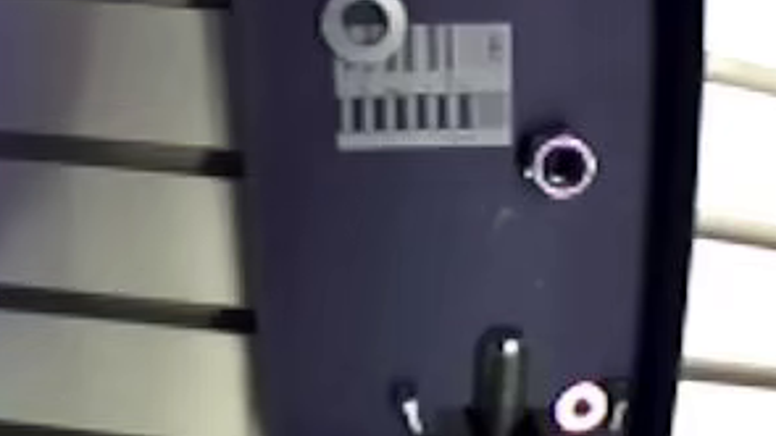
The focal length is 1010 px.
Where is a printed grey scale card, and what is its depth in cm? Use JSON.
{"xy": [424, 98], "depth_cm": 27.9}
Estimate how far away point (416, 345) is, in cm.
31.2
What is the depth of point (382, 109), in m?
0.281
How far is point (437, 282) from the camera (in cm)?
30.3
